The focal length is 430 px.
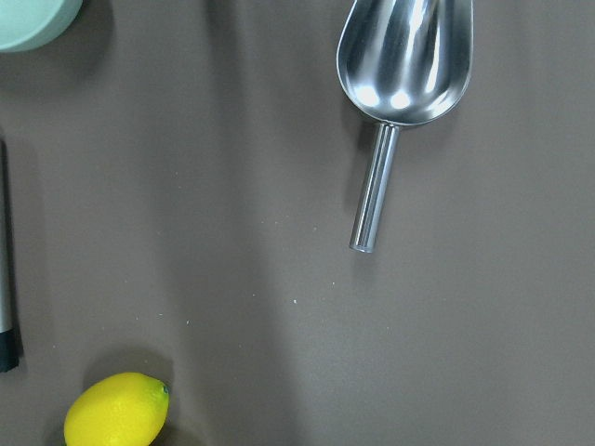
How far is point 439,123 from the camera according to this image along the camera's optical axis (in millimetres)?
362

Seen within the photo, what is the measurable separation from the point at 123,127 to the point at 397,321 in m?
0.293

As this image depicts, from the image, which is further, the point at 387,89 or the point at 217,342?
the point at 217,342

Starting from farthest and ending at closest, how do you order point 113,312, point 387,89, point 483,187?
1. point 113,312
2. point 483,187
3. point 387,89

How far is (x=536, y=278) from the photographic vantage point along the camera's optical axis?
370mm

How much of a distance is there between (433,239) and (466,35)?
0.534 ft

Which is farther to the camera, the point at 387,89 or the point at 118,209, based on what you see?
the point at 118,209

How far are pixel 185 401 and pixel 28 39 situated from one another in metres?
0.323

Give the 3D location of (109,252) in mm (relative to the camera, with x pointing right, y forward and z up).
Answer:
(-169, 384, -27)

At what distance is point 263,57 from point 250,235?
0.500 feet

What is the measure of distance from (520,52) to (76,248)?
0.416m

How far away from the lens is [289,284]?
0.380 m

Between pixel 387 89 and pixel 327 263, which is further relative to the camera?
pixel 327 263

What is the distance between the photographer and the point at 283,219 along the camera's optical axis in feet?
1.229

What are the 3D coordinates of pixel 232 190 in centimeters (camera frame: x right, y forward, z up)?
(-5.7, 37.4, 2.7)

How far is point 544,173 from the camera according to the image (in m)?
0.362

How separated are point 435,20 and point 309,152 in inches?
5.60

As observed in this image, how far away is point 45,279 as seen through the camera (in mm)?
388

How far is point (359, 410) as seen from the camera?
0.387 metres

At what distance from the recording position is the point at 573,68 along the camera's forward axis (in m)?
0.353

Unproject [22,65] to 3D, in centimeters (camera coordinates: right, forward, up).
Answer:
(-24.0, 37.2, 13.6)

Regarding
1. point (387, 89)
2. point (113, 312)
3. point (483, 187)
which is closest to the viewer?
point (387, 89)

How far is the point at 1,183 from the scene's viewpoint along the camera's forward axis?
1.232 ft
